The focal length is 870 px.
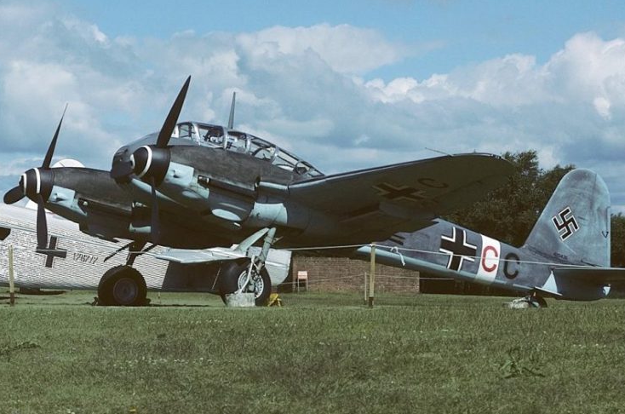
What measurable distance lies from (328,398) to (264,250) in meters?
9.72

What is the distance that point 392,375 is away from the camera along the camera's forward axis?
8.31 m

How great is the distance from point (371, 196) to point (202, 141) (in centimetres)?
364

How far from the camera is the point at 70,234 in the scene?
25363mm

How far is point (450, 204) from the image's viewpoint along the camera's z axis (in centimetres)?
1803

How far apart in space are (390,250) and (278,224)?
12.4 ft

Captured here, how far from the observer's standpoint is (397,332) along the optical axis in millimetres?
10500

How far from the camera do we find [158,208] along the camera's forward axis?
1795cm

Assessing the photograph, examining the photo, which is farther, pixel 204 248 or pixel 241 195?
pixel 204 248

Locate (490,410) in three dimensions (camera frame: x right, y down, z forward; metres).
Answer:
(1.44, 1.65, 7.04)

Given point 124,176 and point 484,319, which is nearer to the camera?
point 484,319

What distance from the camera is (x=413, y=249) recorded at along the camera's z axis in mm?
20734

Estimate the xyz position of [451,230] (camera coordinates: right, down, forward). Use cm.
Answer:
(342, 58, 2130)

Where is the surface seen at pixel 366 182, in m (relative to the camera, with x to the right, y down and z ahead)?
(1.08, -0.48, 17.30)

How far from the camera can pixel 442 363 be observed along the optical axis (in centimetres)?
859

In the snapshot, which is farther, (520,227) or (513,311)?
(520,227)

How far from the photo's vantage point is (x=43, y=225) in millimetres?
19034

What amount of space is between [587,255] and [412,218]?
7.65m

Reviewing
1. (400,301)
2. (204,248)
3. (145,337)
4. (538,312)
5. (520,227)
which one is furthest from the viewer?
(520,227)

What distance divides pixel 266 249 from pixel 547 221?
9.52 m

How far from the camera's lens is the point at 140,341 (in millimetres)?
10517

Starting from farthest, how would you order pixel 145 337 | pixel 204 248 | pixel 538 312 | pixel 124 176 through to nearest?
pixel 204 248, pixel 124 176, pixel 538 312, pixel 145 337

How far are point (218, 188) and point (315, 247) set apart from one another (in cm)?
325
